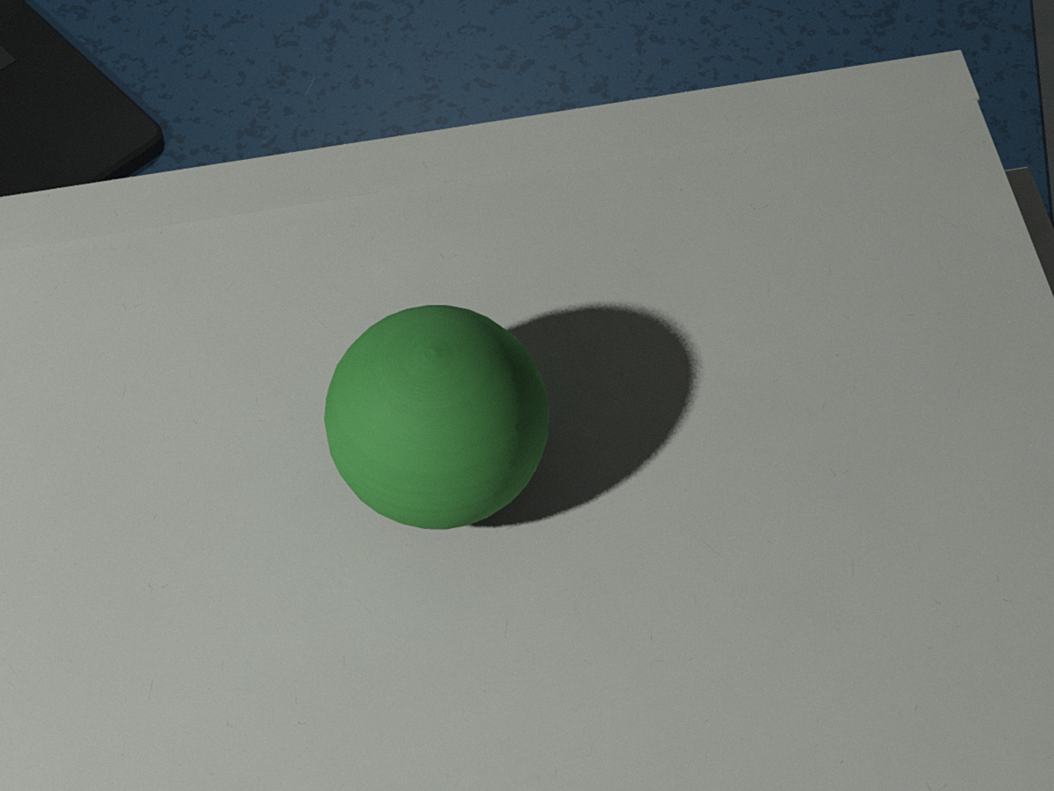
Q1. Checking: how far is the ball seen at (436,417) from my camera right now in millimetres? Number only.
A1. 358

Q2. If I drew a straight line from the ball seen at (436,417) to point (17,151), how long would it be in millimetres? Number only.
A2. 700

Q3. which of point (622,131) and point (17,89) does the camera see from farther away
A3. point (17,89)

